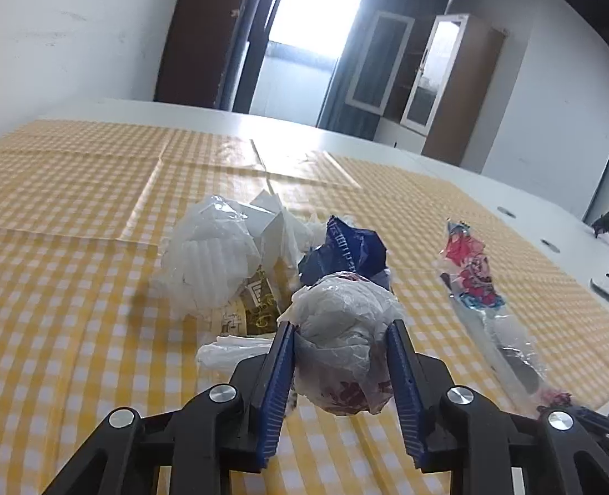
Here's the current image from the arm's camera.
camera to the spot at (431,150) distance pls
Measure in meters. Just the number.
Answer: 2.487
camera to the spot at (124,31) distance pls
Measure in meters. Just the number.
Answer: 1.132
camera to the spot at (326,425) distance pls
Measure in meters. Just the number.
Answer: 0.196
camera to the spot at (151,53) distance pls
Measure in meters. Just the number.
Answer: 1.687
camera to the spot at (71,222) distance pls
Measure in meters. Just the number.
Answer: 0.312
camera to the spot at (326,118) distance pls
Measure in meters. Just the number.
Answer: 3.384
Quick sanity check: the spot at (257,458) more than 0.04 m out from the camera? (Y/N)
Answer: Y.
